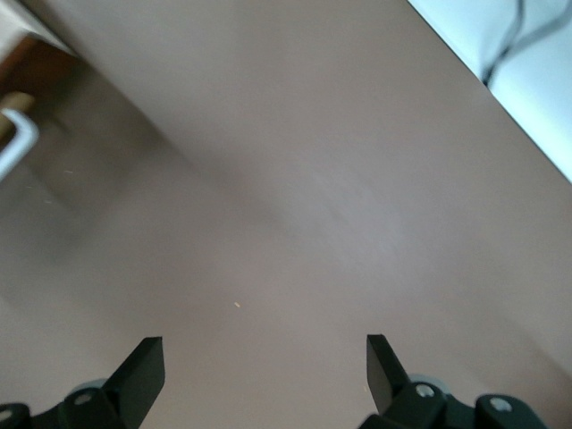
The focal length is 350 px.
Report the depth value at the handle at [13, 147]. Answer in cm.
About 35.6 cm
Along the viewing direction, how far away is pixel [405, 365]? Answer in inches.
About 21.4 in
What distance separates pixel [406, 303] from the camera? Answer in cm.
About 53.1 cm
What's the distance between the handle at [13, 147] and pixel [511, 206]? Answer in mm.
About 643 mm
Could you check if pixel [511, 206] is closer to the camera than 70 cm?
Yes
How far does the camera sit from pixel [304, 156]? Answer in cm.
About 50.1 cm
